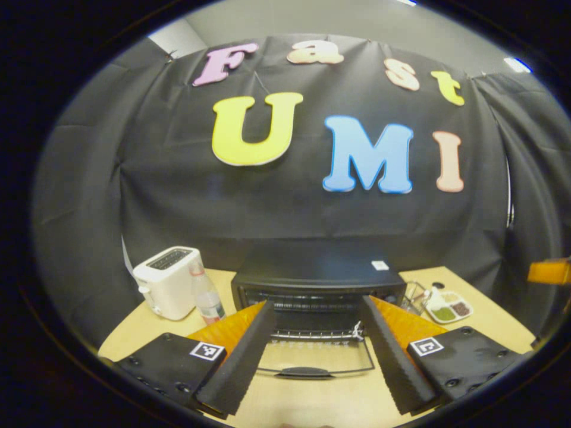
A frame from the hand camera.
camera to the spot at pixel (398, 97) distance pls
53.4 centimeters.
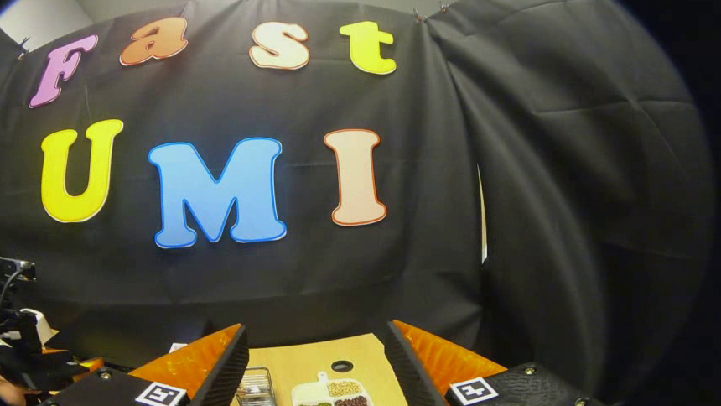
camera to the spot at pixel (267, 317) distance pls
60.8 centimeters.
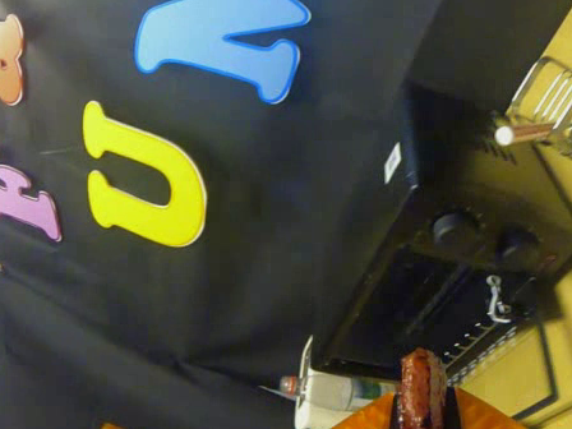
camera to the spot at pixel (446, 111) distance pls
41.3 centimeters.
